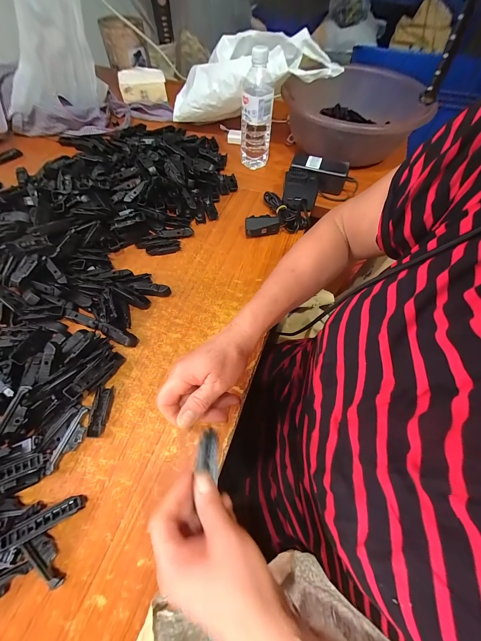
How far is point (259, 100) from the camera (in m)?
0.53
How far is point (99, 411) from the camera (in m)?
0.34
